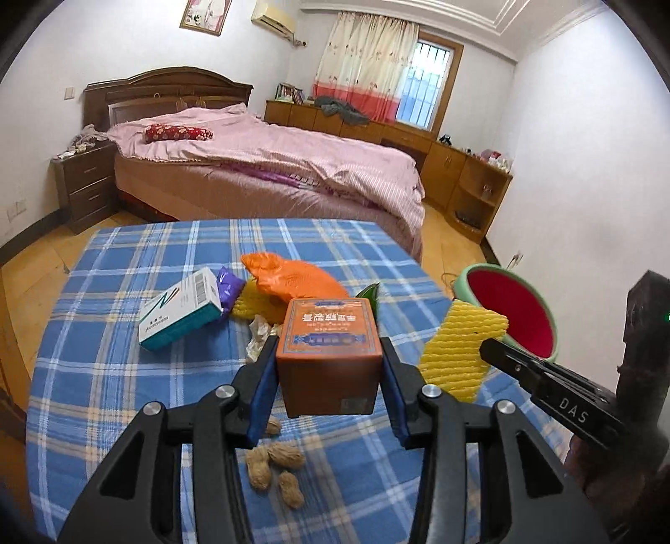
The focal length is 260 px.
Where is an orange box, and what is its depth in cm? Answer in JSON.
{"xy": [330, 356], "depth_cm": 9.9}
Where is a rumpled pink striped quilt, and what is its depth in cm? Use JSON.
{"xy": [293, 163], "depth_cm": 95.4}
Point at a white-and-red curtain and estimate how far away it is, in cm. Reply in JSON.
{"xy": [364, 71], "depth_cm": 261.9}
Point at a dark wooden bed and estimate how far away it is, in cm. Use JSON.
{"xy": [215, 172], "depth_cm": 98.7}
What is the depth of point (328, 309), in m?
0.13
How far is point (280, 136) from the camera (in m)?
1.64
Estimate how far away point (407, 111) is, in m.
2.95
